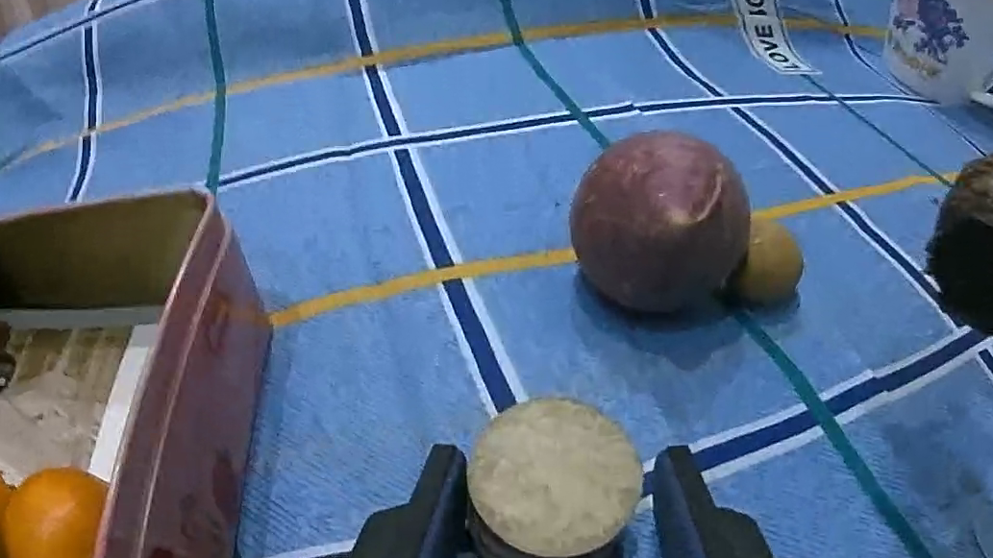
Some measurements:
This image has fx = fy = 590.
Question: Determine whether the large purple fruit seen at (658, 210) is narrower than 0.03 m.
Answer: Nope

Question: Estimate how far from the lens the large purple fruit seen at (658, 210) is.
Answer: Around 0.141 m.

